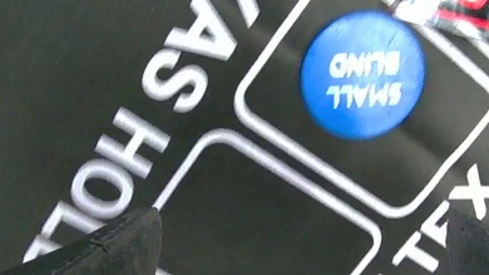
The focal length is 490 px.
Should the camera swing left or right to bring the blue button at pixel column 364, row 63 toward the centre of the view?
right

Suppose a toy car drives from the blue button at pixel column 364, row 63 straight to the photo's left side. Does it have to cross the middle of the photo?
yes

